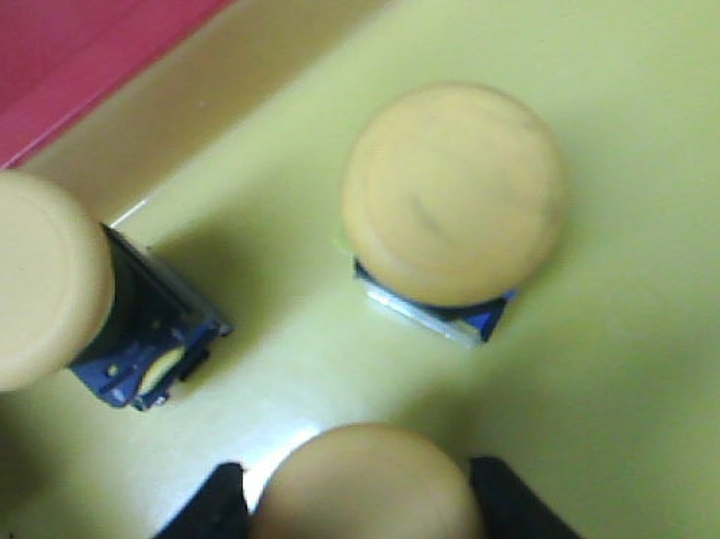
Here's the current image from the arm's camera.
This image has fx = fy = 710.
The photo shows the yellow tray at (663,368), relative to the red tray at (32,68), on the right.
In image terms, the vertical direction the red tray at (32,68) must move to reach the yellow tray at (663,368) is down.
